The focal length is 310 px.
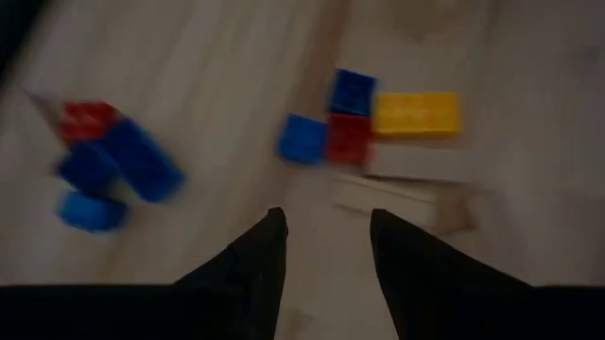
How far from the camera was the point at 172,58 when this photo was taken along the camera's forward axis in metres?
0.270

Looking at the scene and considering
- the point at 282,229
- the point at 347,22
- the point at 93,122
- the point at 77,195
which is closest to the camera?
the point at 282,229

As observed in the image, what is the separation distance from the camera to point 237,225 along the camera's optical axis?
24.2cm

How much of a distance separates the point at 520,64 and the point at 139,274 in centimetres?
35.7

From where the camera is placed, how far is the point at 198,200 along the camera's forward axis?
24.6cm

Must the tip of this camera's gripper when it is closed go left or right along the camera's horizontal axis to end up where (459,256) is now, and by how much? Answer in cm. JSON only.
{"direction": "right", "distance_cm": 2.6}

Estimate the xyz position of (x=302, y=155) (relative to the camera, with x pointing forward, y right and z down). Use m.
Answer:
(0.229, -0.001, -0.013)

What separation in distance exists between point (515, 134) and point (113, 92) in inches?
13.47

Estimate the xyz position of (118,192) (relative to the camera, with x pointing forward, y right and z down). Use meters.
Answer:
(0.249, -0.153, 0.016)

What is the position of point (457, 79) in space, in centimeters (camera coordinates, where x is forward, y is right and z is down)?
(25.7, 12.9, -7.9)

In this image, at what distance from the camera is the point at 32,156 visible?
0.847 ft

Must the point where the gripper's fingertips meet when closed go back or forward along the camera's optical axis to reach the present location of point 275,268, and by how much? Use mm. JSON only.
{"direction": "back", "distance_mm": 28}

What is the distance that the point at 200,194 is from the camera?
0.811 feet

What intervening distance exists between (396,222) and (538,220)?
209mm

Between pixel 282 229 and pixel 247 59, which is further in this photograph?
pixel 247 59

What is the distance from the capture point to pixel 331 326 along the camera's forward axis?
22.6 cm

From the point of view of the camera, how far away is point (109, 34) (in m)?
0.277

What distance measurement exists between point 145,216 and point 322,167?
149 millimetres

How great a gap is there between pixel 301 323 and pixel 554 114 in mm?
263

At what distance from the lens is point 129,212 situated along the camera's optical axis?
24.4cm

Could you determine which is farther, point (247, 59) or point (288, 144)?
point (247, 59)

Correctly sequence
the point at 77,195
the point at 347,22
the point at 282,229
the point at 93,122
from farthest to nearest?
the point at 347,22 > the point at 93,122 > the point at 77,195 > the point at 282,229

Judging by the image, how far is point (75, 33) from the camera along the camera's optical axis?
0.278 m

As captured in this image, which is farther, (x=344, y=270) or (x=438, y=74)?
(x=438, y=74)

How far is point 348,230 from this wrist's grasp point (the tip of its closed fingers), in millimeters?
132

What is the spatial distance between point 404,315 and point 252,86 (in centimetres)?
22.5

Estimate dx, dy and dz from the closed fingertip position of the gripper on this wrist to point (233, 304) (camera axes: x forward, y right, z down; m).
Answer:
(-0.062, -0.021, 0.002)
